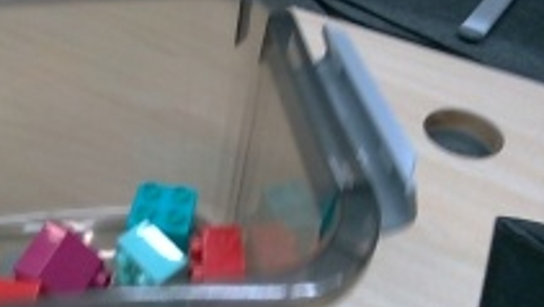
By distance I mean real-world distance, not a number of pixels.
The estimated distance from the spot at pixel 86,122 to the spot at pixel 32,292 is 89 millimeters.
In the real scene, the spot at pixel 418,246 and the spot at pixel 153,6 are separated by 190 millimeters, point to point.
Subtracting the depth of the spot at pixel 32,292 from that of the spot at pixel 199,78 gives 41 millimeters.
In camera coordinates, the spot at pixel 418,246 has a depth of 320 millimeters.
